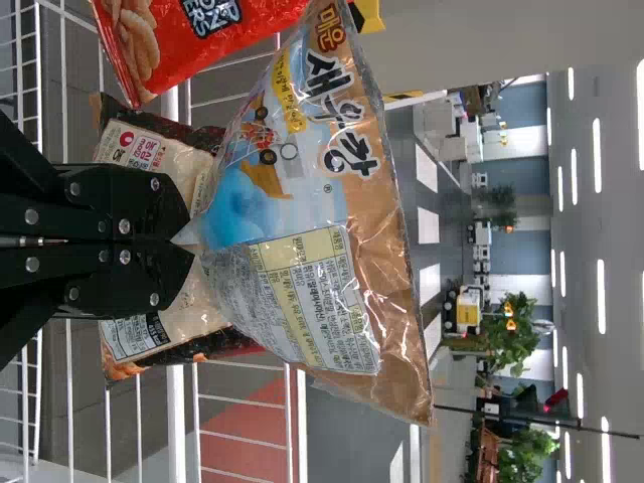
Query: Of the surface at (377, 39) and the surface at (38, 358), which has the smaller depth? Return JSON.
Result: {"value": "surface at (38, 358)"}
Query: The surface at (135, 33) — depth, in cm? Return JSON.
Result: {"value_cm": 23.3}
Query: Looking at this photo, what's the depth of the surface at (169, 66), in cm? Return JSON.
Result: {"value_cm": 24.3}
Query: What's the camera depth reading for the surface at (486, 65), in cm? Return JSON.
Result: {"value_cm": 165.7}
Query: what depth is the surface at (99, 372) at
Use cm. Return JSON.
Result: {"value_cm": 42.7}
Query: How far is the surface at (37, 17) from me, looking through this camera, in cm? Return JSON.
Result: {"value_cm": 37.5}
